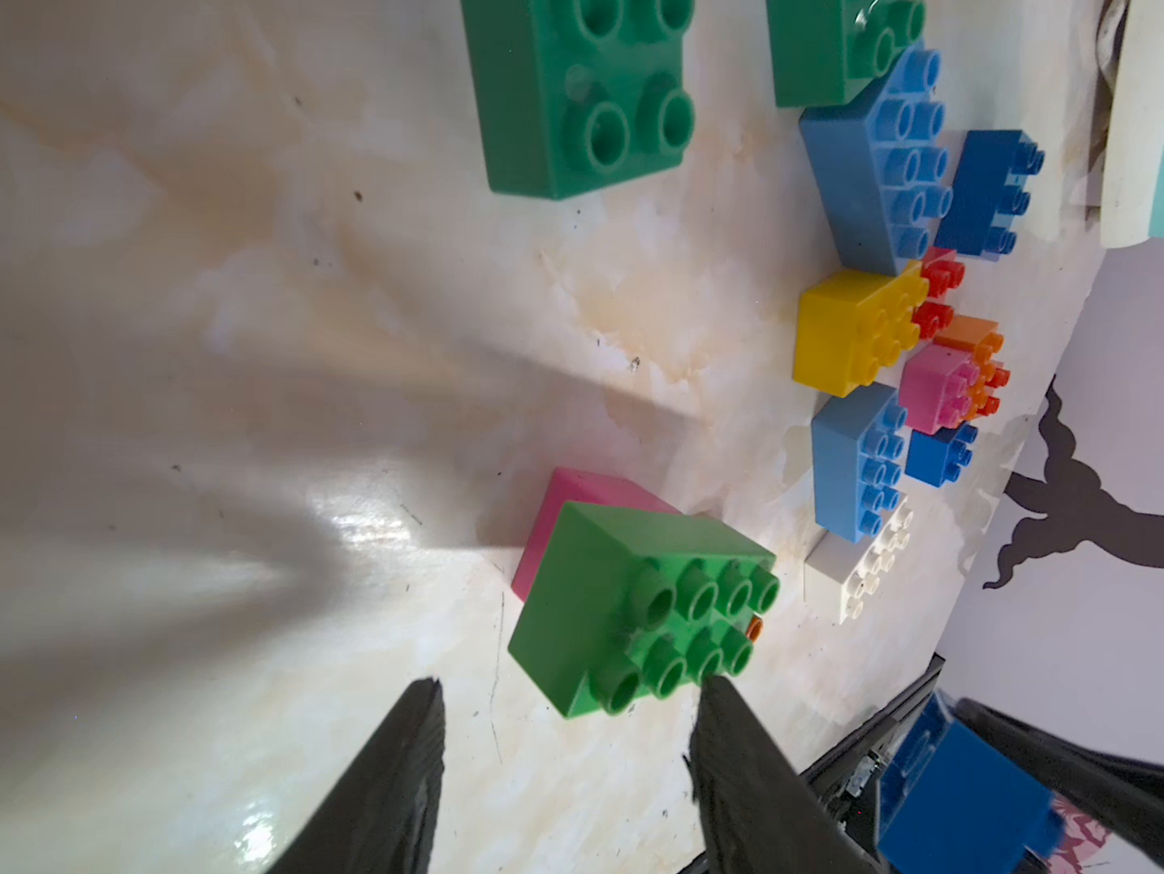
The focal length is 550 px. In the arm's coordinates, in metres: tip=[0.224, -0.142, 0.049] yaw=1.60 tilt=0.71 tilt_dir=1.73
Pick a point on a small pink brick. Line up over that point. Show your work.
Small pink brick: at (571, 479)
Where the gripper would land: (549, 699)
Error right in the picture ≈ 0.031 m
Error up in the picture ≈ 0.019 m
Picture right, in the arm's axes = (cos(yaw), sin(yaw)) = (cos(1.60), sin(1.60)) = (-0.029, 1.000)
Picture up, in the arm's axes = (-sin(yaw), cos(yaw)) = (-1.000, -0.029)
Move = error right × picture right + error up × picture up = 0.031 × (-0.029, 1.000) + 0.019 × (-1.000, -0.029) = (-0.020, 0.030) m
New position = tip + move = (0.224, -0.142) + (-0.020, 0.030) = (0.204, -0.112) m
Length of the move = √((-0.020)² + 0.030²) = 0.036 m
Lined up to begin with (within 0.02 m)? 0.036 ≥ 0.02, so no
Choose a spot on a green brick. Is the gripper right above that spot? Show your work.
Green brick: at (576, 9)
Where the gripper would land: (549, 699)
Error right in the picture ≈ 0.013 m
Error up in the picture ≈ 0.102 m
Picture right, in the arm's axes = (cos(yaw), sin(yaw)) = (cos(1.60), sin(1.60)) = (-0.029, 1.000)
Picture up, in the arm's axes = (-sin(yaw), cos(yaw)) = (-1.000, -0.029)
Move = error right × picture right + error up × picture up = 0.013 × (-0.029, 1.000) + 0.102 × (-1.000, -0.029) = (-0.102, 0.010) m
New position = tip + move = (0.224, -0.142) + (-0.102, 0.010) = (0.122, -0.132) m
Length of the move = √((-0.102)² + 0.010²) = 0.102 m
Lined up (within 0.02 m)? 0.102 ≥ 0.02, so no
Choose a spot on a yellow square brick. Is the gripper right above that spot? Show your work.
Yellow square brick: at (858, 330)
Where the gripper would land: (549, 699)
Error right in the picture ≈ 0.137 m
Error up in the picture ≈ 0.037 m
Picture right, in the arm's axes = (cos(yaw), sin(yaw)) = (cos(1.60), sin(1.60)) = (-0.029, 1.000)
Picture up, in the arm's axes = (-sin(yaw), cos(yaw)) = (-1.000, -0.029)
Move = error right × picture right + error up × picture up = 0.137 × (-0.029, 1.000) + 0.037 × (-1.000, -0.029) = (-0.041, 0.136) m
New position = tip + move = (0.224, -0.142) + (-0.041, 0.136) = (0.183, -0.006) m
Length of the move = √((-0.041)² + 0.136²) = 0.142 m
Lined up (within 0.02 m)? 0.142 ≥ 0.02, so no
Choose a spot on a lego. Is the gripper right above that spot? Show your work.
Lego: at (879, 162)
Where the gripper would land: (549, 699)
Error right in the picture ≈ 0.128 m
Error up in the picture ≈ 0.083 m
Picture right, in the arm's axes = (cos(yaw), sin(yaw)) = (cos(1.60), sin(1.60)) = (-0.029, 1.000)
Picture up, in the arm's axes = (-sin(yaw), cos(yaw)) = (-1.000, -0.029)
Move = error right × picture right + error up × picture up = 0.128 × (-0.029, 1.000) + 0.083 × (-1.000, -0.029) = (-0.087, 0.126) m
New position = tip + move = (0.224, -0.142) + (-0.087, 0.126) = (0.137, -0.016) m
Length of the move = √((-0.087)² + 0.126²) = 0.153 m
Lined up (within 0.02 m)? 0.153 ≥ 0.02, so no
